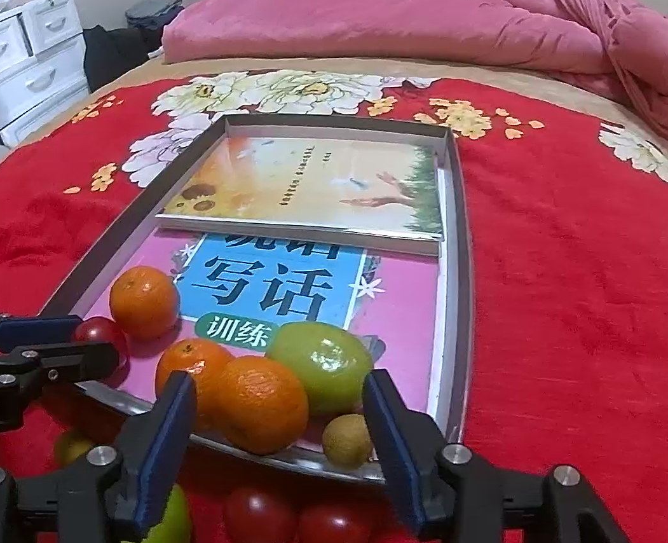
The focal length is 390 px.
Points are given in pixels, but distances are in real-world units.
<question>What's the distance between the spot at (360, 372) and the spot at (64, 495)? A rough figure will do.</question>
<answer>Roughly 12cm</answer>
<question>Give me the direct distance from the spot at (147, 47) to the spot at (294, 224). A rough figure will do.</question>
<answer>Roughly 175cm</answer>
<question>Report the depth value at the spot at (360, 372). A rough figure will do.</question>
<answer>Roughly 15cm</answer>
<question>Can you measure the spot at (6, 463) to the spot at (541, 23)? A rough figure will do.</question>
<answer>Roughly 90cm</answer>
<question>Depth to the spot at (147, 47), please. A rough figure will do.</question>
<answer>Roughly 143cm</answer>
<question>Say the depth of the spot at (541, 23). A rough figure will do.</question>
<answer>Roughly 54cm</answer>
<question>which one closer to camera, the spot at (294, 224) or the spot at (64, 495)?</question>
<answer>The spot at (64, 495)</answer>
